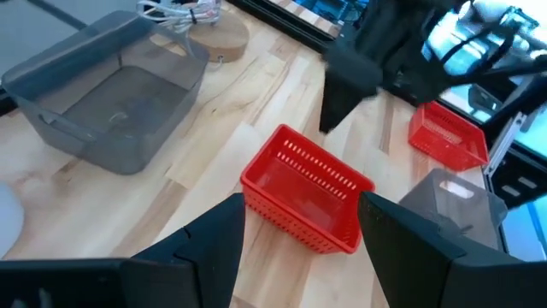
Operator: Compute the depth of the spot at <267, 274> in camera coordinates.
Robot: The distance between the lens and the spot at <267, 274> is 31.4 cm.
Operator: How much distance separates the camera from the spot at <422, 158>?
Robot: The camera is separated from the spot at <422, 158> by 56.3 cm.
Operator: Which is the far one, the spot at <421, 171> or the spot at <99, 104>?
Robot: For the spot at <421, 171> versus the spot at <99, 104>, the deeper object is the spot at <421, 171>.
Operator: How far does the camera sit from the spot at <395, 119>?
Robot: The distance between the lens and the spot at <395, 119> is 61.4 cm.
